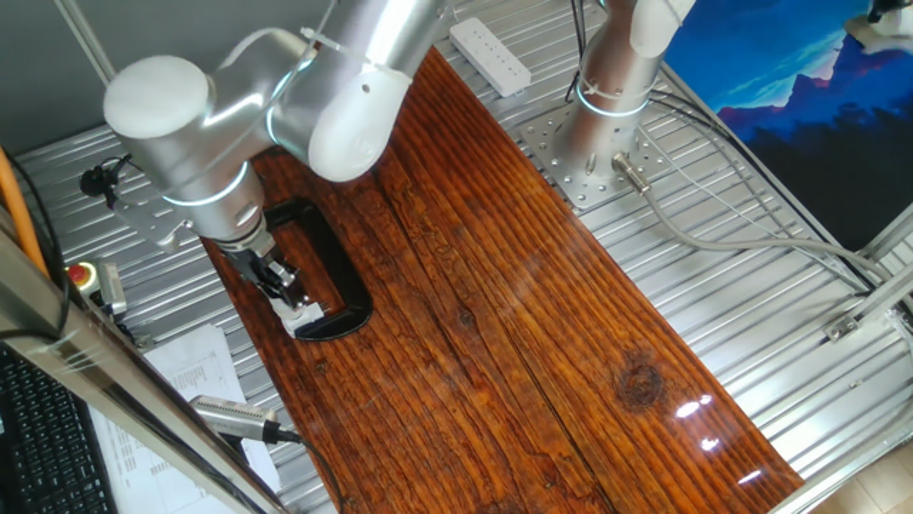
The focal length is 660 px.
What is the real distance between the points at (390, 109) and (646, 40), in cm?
50.5
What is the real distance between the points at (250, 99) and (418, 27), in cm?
17.1
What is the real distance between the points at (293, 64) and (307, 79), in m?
0.026
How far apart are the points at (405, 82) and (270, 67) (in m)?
0.129
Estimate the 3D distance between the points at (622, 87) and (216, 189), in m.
0.669
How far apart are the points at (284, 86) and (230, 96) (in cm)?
5.0
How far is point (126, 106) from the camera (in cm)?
55.4
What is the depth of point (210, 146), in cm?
62.7
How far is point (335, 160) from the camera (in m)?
0.619
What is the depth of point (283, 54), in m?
0.635
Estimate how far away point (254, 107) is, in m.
0.623
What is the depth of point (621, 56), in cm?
100.3
